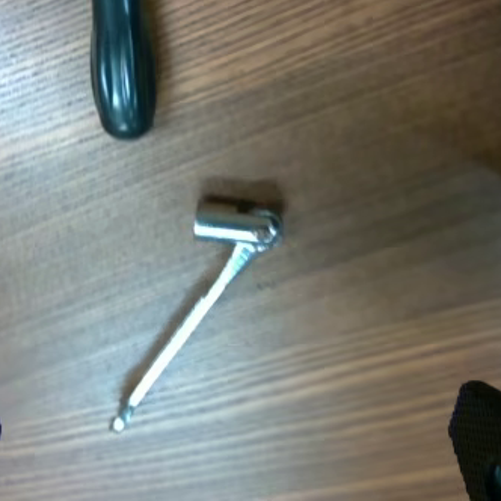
What would it take, sideways and vertically, for the arm to point at the black handle at (x=122, y=55) (centimetres)? -> 3.5 left and 5.3 up
how much further does the gripper need to advance to be level with the black handle at (x=122, y=55)
Measure in centimetres. -> 10.1
